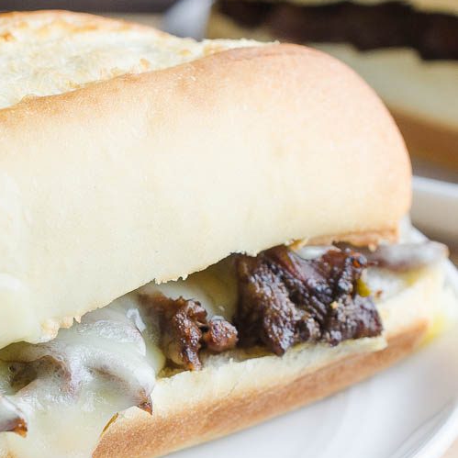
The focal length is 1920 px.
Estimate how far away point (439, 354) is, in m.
0.495
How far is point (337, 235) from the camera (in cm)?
47.8
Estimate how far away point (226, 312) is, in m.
0.462
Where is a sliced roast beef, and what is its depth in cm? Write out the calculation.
Pixel: (302, 299)
Edge pixels: (238, 297), (374, 302)
Apparent size = √((374 - 238)² + (302 - 297)²) = 136 px
Physical size ≈ 3.3 cm
Distance = focal length × physical size / apparent size = 1920 × 3.3 / 136 = 46.6 cm
